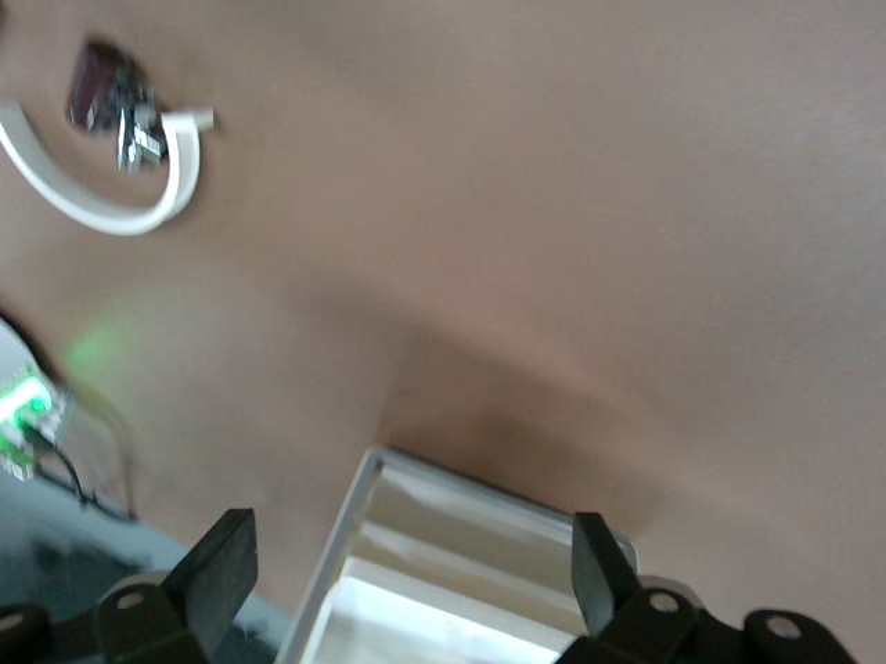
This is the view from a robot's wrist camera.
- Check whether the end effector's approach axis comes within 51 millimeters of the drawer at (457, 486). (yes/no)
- no
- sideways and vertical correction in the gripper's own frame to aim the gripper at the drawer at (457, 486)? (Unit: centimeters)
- 2.0 centimeters to the right; 11.4 centimeters down
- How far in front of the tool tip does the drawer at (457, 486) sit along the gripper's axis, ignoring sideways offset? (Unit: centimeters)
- 35.2 centimeters
